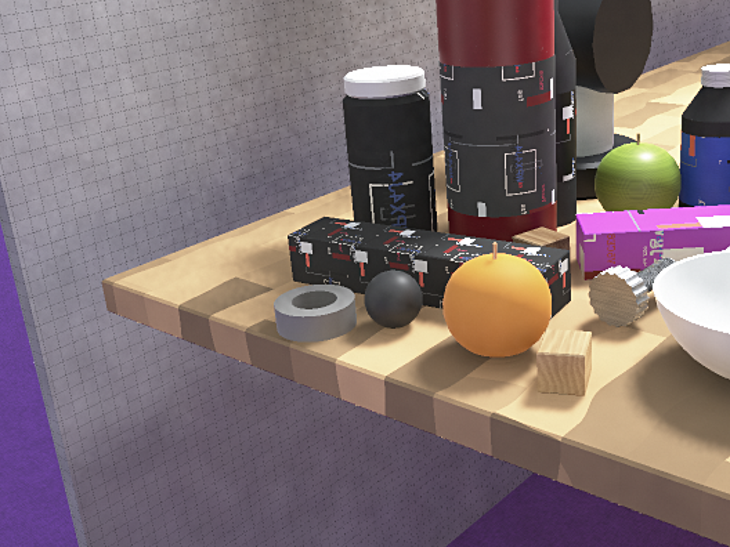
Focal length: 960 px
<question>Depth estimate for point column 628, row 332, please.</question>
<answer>622 mm</answer>
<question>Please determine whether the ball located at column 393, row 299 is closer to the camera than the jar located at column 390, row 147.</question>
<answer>Yes</answer>
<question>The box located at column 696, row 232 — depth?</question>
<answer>688 mm</answer>
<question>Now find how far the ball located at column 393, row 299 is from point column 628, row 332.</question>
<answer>155 mm</answer>
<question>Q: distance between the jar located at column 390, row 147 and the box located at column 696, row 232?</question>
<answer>243 mm</answer>
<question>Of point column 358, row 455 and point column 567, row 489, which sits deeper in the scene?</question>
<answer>Point column 567, row 489</answer>
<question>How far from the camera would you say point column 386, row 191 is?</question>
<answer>778 mm</answer>
